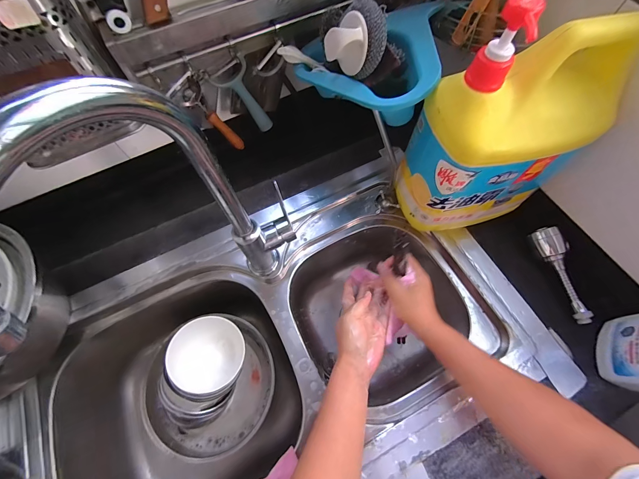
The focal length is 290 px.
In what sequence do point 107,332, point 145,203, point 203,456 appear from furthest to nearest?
1. point 145,203
2. point 107,332
3. point 203,456

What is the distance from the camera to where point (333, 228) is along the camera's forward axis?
53.7 cm

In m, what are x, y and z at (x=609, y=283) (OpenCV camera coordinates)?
(0.451, 0.069, 0.448)

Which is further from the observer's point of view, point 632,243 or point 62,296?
point 62,296

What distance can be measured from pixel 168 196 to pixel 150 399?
0.412 m

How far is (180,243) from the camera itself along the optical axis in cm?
52.1

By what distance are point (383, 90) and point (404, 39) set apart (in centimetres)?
6.5

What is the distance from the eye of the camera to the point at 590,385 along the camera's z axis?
0.427m

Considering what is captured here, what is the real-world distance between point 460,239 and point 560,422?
0.290 meters

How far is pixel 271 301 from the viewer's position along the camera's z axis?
49.5cm

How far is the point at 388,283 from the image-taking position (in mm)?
440

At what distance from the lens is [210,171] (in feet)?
0.889

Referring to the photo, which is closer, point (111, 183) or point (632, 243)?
point (632, 243)

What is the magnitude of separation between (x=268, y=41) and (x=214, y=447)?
682 mm

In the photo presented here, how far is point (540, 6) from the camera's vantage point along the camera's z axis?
0.233 meters

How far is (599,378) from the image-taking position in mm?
422

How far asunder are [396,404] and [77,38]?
0.600m

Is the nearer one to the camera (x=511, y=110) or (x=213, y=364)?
(x=511, y=110)

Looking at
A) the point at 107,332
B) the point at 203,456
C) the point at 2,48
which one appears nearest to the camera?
the point at 2,48

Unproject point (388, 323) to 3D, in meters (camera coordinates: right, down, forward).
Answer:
(0.106, 0.128, 0.439)

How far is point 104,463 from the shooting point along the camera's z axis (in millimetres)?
470

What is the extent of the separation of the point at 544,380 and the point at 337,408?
313mm

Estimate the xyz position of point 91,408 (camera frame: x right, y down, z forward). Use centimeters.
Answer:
(-39.1, 28.8, 49.1)
